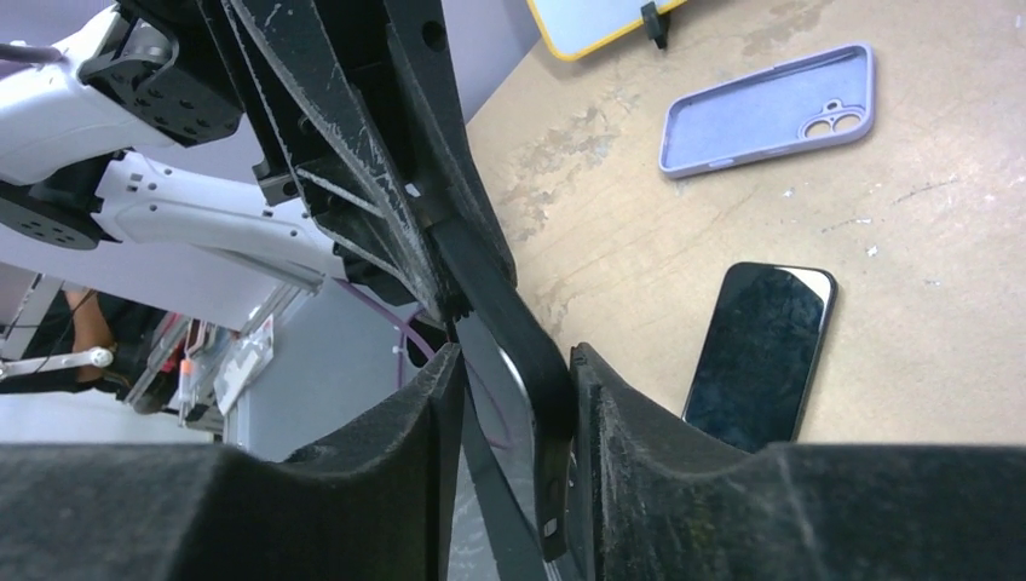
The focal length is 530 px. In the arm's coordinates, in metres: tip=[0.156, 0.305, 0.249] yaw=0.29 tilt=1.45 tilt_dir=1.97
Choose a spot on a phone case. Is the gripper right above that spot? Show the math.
Phone case: pixel (796, 108)
Going straight down, the gripper lands at: (793, 474)
Error right in the picture: about 0.065 m
Error up in the picture: about 0.245 m
Picture right, in the arm's axes = (cos(yaw), sin(yaw)) = (cos(0.29), sin(0.29)) = (0.958, 0.286)
Picture up, in the arm's axes = (-sin(yaw), cos(yaw)) = (-0.286, 0.958)
Move = error right * picture right + error up * picture up = 0.065 * (0.958, 0.286) + 0.245 * (-0.286, 0.958) = (-0.008, 0.253) m
New position = tip + move = (0.156, 0.305) + (-0.008, 0.253) = (0.148, 0.558) m
Length of the move = sqrt((-0.008)^2 + 0.253^2) = 0.253 m
Lined up (within 0.02 m)? 0.253 >= 0.02, so no
